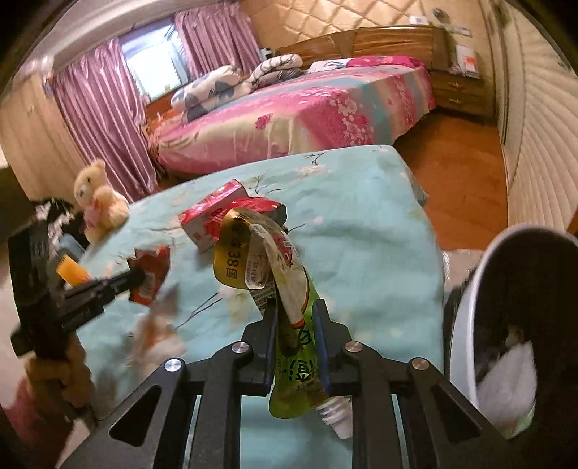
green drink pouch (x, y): (289, 346)
